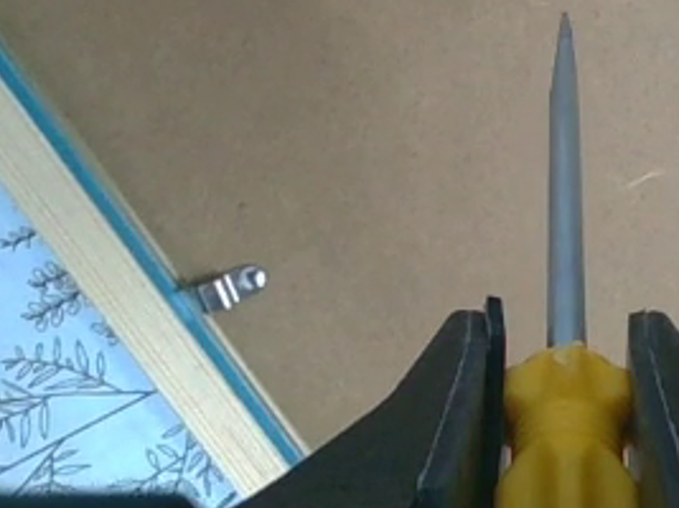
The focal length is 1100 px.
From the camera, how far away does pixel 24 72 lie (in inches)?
10.49

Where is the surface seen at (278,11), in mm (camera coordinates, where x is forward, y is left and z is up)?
(259, 13, 56)

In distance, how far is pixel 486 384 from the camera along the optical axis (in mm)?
113

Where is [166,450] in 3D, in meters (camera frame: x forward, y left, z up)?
(0.299, 0.041, -0.050)

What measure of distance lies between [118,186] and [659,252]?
0.430ft

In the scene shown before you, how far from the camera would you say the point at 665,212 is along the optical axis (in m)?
0.263

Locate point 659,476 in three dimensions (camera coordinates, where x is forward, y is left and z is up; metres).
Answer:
(0.085, -0.026, -0.018)

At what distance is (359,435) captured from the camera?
0.326 ft

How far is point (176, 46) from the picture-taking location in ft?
0.861

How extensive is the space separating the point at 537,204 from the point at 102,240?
10.2 cm

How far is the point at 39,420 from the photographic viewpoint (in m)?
0.297

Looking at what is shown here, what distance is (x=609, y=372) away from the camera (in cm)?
11.9

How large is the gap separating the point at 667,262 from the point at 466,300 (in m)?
0.051

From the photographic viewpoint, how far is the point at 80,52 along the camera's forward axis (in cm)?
26.4

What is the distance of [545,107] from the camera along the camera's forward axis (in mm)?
258
